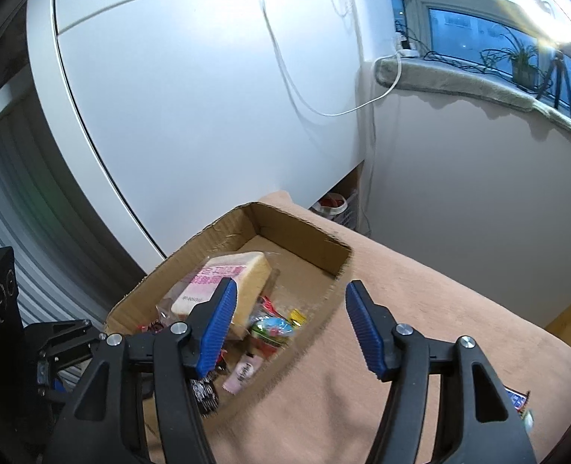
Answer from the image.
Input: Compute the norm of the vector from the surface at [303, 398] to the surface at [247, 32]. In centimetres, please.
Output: 47.6 cm
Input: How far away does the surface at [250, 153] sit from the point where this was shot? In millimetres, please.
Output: 372 mm
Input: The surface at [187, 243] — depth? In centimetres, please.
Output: 26.3 cm
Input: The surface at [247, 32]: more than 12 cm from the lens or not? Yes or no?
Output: yes
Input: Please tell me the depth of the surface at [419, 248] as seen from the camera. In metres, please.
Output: 0.727 m
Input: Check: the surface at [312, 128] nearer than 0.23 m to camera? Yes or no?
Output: no
